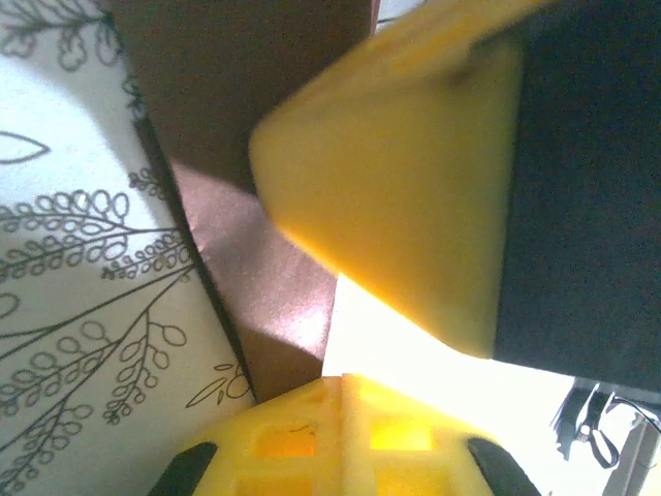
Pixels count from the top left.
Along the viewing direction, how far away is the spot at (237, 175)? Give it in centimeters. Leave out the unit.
6.0
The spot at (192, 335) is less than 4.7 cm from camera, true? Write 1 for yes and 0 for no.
0
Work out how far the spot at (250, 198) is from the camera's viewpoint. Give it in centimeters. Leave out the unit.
6.3
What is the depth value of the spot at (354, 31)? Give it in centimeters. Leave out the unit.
6.8
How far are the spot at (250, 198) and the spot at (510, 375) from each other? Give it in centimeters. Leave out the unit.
16.9
